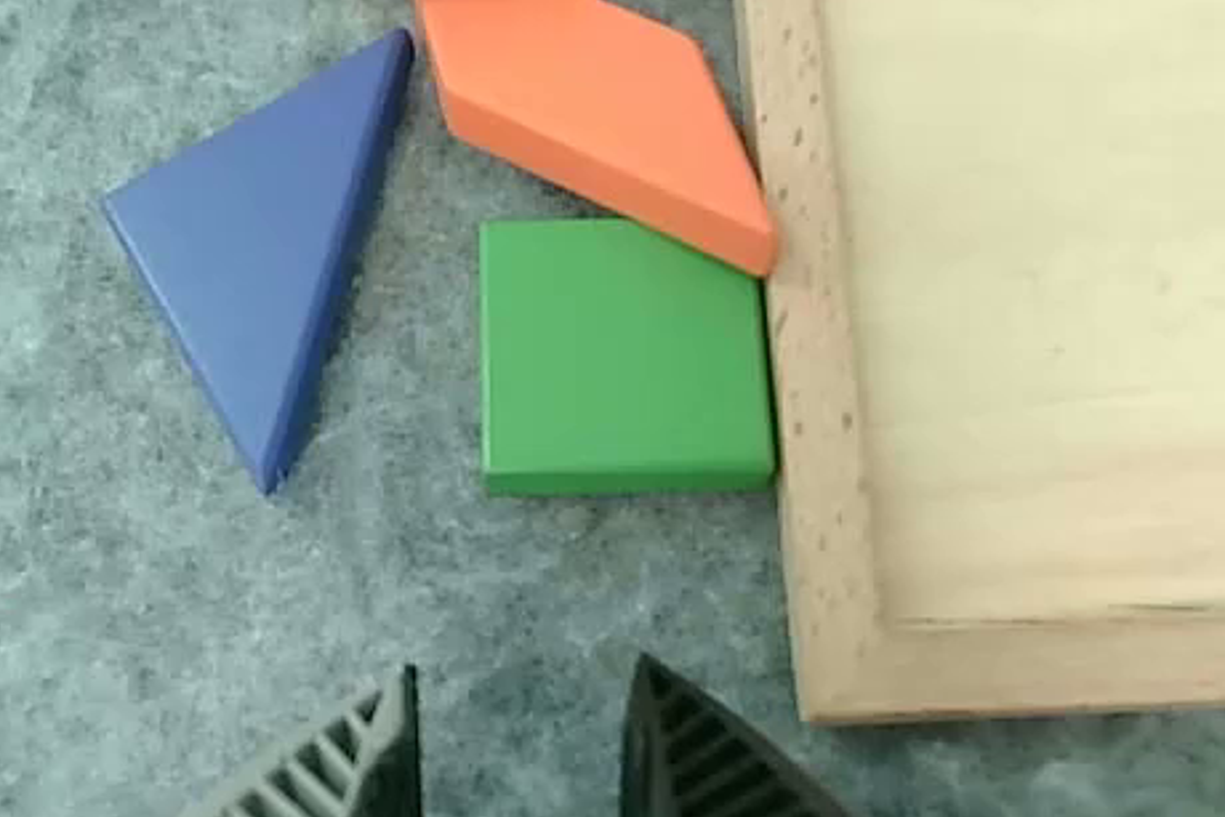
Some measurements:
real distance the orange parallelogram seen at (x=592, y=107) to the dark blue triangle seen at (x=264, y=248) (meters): 0.044
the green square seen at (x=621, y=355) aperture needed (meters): 0.034
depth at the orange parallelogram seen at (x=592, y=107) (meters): 0.149
